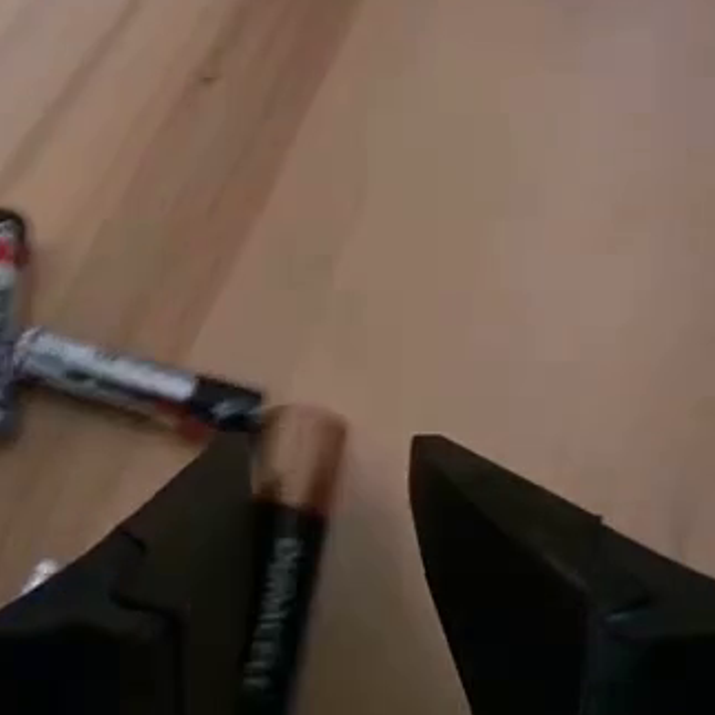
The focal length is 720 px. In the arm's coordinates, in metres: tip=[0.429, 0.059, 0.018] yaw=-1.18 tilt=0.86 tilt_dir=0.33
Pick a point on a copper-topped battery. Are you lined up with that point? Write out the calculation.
Copper-topped battery: at (284, 534)
Going straight down, the gripper lands at: (327, 475)
Error right in the picture ≈ -0.008 m
Error up in the picture ≈ -0.011 m
Picture right, in the arm's axes = (cos(yaw), sin(yaw)) = (cos(-1.18), sin(-1.18)) = (0.381, -0.925)
Picture up, in the arm's axes = (-sin(yaw), cos(yaw)) = (0.925, 0.381)
Move = error right * picture right + error up * picture up = -0.008 * (0.381, -0.925) + (-0.011) * (0.925, 0.381) = (-0.013, 0.003) m
Goal = tip + move = (0.429, 0.059) + (-0.013, 0.003) = (0.416, 0.062) m
Distance to move = sqrt((-0.013)^2 + 0.003^2) = 0.013 m
Lined up (within 0.02 m)? 0.013 < 0.02, so yes
